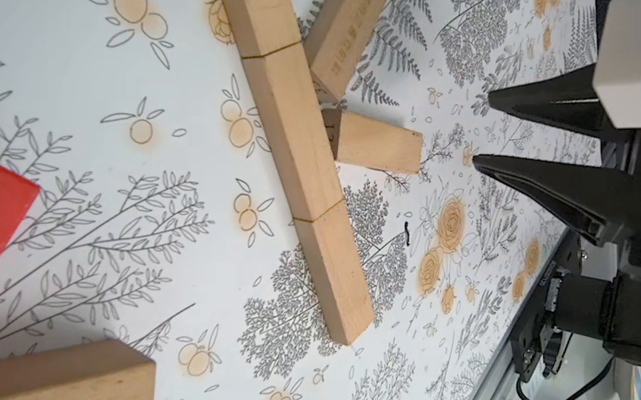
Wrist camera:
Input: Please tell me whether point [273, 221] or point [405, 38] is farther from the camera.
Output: point [405, 38]
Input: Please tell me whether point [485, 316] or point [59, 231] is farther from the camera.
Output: point [485, 316]
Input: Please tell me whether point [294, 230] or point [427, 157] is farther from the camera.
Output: point [427, 157]
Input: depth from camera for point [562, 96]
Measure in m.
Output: ~0.227 meters
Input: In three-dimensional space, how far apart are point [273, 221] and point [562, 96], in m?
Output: ~0.154 meters
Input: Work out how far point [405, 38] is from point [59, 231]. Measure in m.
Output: ~0.213 meters
